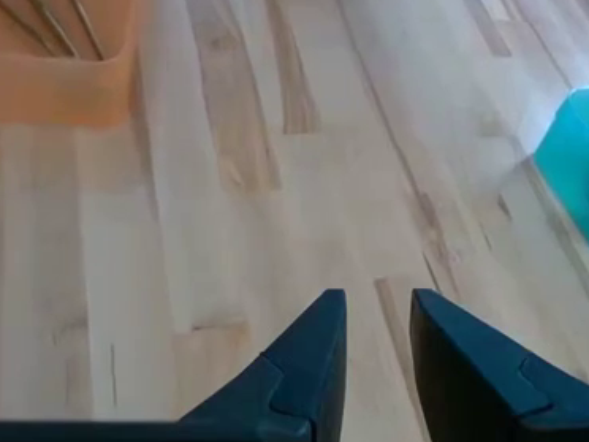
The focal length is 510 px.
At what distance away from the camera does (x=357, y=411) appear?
0.30 meters

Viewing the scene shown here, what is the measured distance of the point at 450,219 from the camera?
1.260ft

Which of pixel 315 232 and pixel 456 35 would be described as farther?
pixel 456 35

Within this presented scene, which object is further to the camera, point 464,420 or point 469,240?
point 469,240

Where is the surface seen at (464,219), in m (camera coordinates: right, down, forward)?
(0.131, -0.001, 0.386)

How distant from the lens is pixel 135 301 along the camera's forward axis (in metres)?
0.32

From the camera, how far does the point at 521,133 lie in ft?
1.45

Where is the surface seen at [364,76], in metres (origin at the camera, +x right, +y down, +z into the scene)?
(0.062, -0.125, 0.446)

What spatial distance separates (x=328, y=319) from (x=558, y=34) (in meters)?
0.57

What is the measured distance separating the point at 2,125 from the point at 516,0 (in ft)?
1.67

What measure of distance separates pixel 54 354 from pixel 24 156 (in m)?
0.14

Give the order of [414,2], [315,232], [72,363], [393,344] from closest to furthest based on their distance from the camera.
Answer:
[72,363] < [393,344] < [315,232] < [414,2]

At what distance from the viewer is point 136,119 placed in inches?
15.14

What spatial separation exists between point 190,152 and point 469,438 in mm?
329

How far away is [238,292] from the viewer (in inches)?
12.95

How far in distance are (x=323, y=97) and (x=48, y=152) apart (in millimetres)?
208

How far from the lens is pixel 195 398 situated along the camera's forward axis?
0.29 m

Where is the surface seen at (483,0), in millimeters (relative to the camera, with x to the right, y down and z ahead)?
(202, -235, 536)

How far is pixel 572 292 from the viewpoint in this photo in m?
0.37

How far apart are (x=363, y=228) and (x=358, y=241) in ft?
0.04

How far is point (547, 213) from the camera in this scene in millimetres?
402

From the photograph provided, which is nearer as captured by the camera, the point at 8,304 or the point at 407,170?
the point at 8,304

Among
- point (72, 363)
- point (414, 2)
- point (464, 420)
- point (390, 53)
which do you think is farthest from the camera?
point (414, 2)
